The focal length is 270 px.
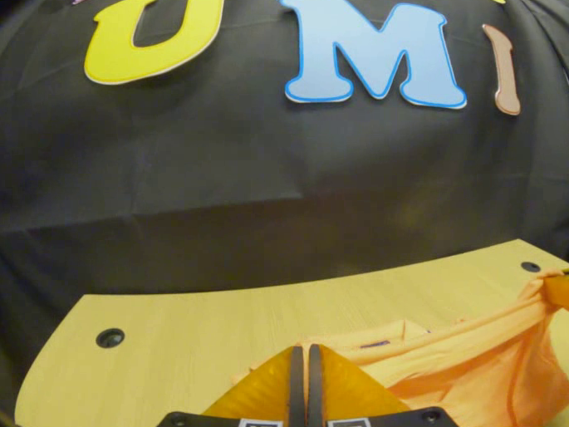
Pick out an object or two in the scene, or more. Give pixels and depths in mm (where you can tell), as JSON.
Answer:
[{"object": "orange polo shirt", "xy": [488, 378]}, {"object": "wooden table", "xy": [162, 346], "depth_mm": 328}]

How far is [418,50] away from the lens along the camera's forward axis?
410 millimetres

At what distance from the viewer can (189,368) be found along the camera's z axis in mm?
287

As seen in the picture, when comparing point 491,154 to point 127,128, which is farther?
point 491,154

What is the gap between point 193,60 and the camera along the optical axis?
1.254 ft

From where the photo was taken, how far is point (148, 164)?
0.42m

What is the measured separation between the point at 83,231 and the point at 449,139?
80.8cm

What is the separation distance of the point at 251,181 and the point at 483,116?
1.885 ft

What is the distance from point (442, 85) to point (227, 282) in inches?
26.00

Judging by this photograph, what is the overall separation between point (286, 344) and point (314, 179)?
310 mm

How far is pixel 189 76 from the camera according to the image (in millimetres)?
391

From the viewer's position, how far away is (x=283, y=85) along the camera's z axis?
1.327 ft

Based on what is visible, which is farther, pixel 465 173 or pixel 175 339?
pixel 465 173

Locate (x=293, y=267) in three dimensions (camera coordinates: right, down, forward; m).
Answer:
(0.017, 0.118, 0.507)

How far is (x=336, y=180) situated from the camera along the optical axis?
0.47 meters

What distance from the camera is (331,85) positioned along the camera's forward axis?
1.354ft

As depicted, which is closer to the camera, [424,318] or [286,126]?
[424,318]

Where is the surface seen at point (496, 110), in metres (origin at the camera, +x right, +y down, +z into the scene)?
(0.531, -0.315, 0.468)
